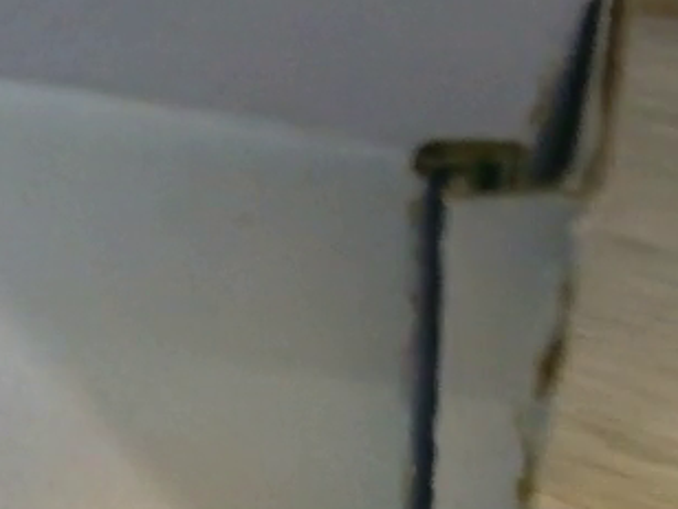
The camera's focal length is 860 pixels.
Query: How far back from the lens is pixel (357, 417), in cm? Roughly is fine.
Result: 6 centimetres
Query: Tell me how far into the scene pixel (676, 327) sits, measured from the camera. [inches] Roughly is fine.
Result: 3 inches
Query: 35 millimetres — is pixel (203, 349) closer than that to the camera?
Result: nope
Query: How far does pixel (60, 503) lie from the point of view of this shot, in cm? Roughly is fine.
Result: 8 centimetres
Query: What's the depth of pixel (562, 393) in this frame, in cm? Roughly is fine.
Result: 9 centimetres
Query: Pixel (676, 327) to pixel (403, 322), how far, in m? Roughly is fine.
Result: 0.03 metres
